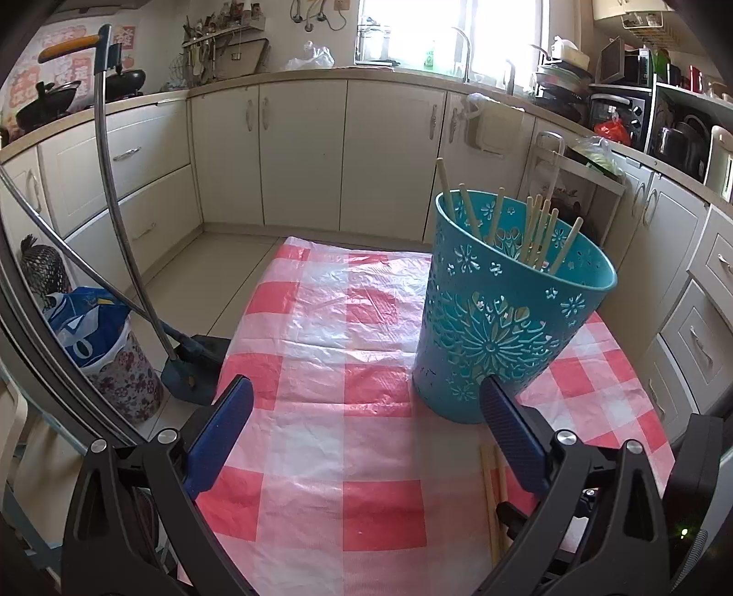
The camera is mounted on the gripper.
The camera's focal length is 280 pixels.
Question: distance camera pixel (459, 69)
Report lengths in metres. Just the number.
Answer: 1.111

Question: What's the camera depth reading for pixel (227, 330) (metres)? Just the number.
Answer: 0.853

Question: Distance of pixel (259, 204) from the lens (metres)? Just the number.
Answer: 1.206

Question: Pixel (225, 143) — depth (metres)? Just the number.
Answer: 1.015

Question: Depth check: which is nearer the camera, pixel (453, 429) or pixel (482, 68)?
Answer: pixel (453, 429)

